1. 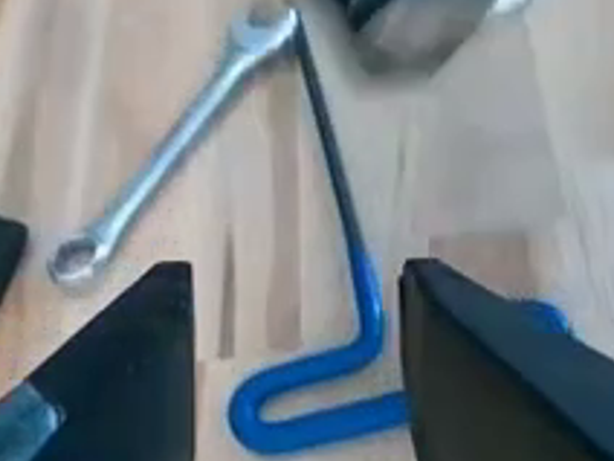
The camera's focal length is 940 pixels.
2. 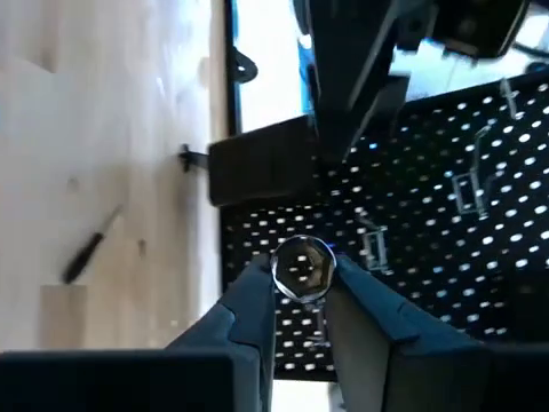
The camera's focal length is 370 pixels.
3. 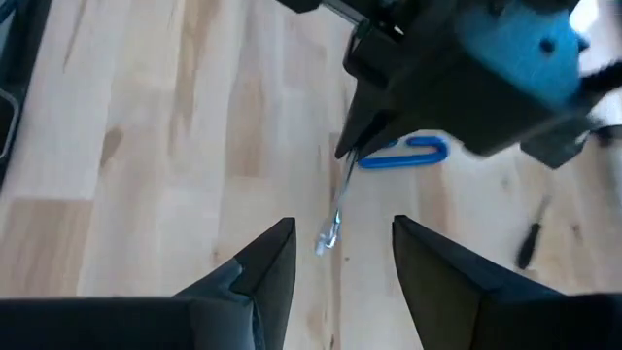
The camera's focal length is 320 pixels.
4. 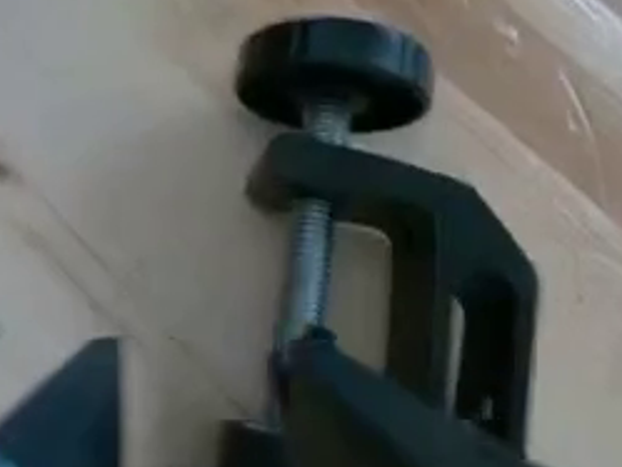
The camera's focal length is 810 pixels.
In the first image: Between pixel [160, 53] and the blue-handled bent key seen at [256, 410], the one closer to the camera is the blue-handled bent key seen at [256, 410].
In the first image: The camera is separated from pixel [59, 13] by 16.5 inches.
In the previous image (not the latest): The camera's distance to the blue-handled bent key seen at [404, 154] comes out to 12.0 inches.
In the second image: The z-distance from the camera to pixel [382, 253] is 16.5 inches.
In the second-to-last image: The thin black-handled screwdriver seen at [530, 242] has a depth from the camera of 12.6 inches.
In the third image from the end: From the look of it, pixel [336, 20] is 6.0 inches from the camera.
